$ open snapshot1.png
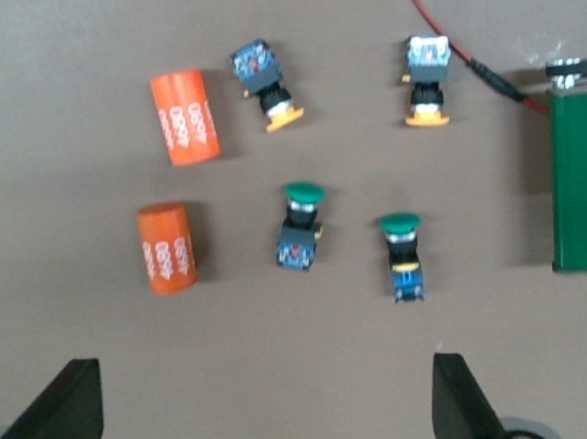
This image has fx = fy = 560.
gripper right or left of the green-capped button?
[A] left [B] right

[A] left

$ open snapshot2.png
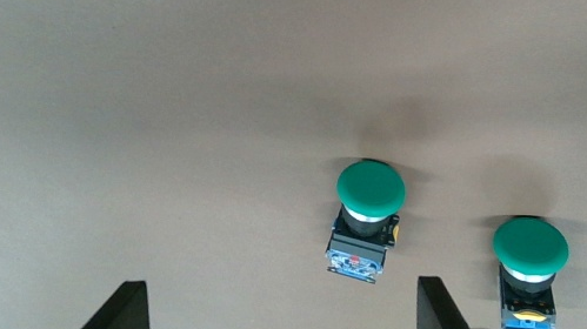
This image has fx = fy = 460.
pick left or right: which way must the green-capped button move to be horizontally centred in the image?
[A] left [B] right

[A] left

